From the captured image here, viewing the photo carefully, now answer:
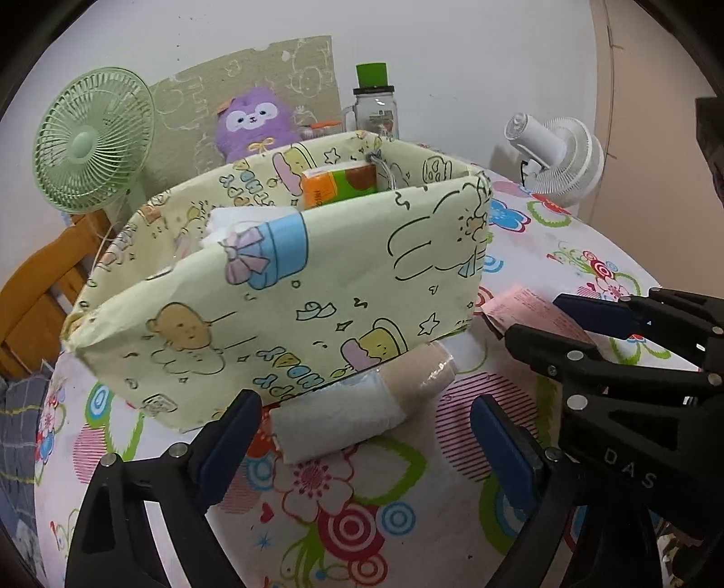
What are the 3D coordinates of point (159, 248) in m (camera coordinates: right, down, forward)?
(-0.157, -0.052, 0.165)

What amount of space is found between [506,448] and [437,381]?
0.054 meters

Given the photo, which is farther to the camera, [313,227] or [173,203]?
[173,203]

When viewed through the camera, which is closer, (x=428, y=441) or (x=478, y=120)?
(x=428, y=441)

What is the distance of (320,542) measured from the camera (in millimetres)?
94

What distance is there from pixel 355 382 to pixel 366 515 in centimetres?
6.8

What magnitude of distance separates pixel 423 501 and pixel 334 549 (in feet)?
0.152

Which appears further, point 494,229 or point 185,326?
point 494,229

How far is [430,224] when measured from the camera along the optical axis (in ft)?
0.320

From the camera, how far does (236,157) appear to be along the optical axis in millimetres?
361

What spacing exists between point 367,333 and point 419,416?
0.051m

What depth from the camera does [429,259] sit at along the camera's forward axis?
0.111 meters

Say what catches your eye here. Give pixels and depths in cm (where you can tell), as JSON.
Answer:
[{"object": "green fan", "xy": [91, 140]}, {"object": "wooden chair", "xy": [35, 290]}, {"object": "pale yellow cartoon-print box", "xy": [316, 293], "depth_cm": 9.9}, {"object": "rolled cloth", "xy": [343, 420], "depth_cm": 11.8}, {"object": "orange tissue pack", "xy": [339, 185], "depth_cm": 17.2}, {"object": "purple plush", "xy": [253, 121], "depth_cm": 34.9}]

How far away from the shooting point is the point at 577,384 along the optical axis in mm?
75

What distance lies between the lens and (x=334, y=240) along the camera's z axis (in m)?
0.087

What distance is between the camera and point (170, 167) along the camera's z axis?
0.400m

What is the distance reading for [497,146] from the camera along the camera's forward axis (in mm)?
650

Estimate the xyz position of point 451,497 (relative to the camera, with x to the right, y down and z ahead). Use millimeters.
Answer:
(39, 82, 103)
